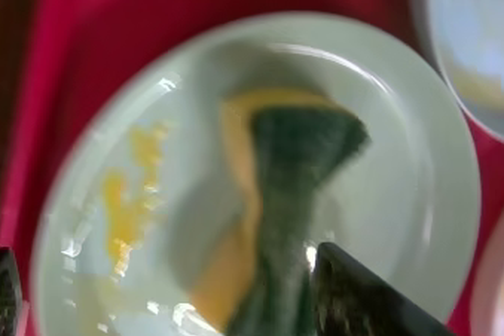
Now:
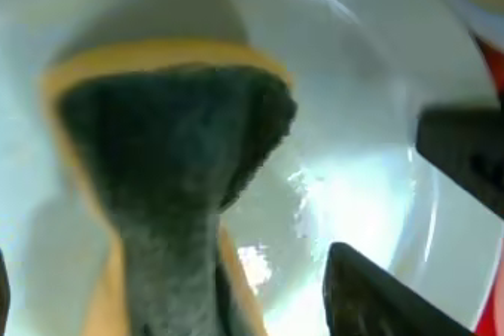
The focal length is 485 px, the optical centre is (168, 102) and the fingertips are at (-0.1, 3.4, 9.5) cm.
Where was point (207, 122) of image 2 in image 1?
[327, 137]
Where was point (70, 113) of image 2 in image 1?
[257, 123]
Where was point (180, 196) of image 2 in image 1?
[308, 175]
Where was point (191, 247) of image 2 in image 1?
[307, 208]
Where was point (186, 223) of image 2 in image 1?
[307, 193]
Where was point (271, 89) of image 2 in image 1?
[355, 125]
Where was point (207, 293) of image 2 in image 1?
[309, 239]
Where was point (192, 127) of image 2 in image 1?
[320, 138]
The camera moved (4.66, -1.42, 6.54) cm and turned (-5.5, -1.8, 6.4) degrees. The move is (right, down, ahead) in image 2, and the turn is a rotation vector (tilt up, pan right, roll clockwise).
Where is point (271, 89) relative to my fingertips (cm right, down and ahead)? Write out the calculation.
Match in image 1: (355, 125)
Lens distortion: small
Corrected for the turn = (355, 125) rotated by (5.5, 1.8, -6.4) degrees = (372, 56)
Parallax in x = 372 − 271 = 101 px
Pixels from centre = 372 − 168 = 204 px
Depth = (focal length × move right − pixels from centre × move ahead) ÷ parallax = (485 × 4.66 − 204 × 6.54) ÷ 101 = (2260.1 − 1334.16) ÷ 101 = 925.94 ÷ 101 = 9.2 cm
Right of the camera = (x − centre x) × depth ÷ focal length = (271 − 168) × 9.2 ÷ 485 = 2.0 cm
Down from the camera = (y − centre y) × depth ÷ focal length = (89 − 102) × 9.2 ÷ 485 = -0.2 cm
Offset = (right, down, depth) − fingertips = (2.0, -0.2, 9.2) − (-0.1, 3.4, 9.5) = (2.1, -3.6, -0.3) cm
Between the fingers? no
